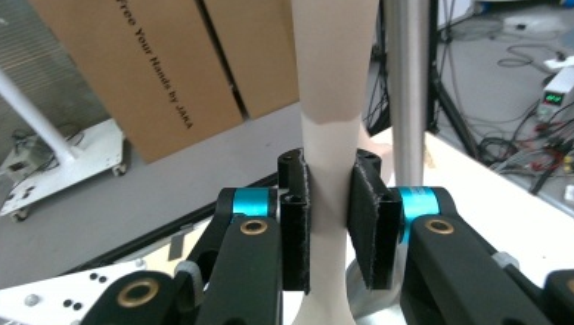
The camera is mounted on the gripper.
Q1. Now find how far the surface at (405, 49) is from the surface at (101, 98). Write numbers in words.
A1. one hundred seventy-five centimetres

Q2. How far into the scene is the surface at (195, 231), counting from the camera? Write numbers in words.
A2. fifty centimetres

Q3. Which has the lower depth value, the surface at (109, 232) or the surface at (551, 11)?
A3. the surface at (109, 232)

Q4. Would the surface at (238, 61) be farther from the viewpoint than the surface at (413, 244)? Write 1 for yes and 0 for no.
A4. 1

Q5. the depth at the surface at (405, 49)? Write numbers in words.
A5. fifteen centimetres

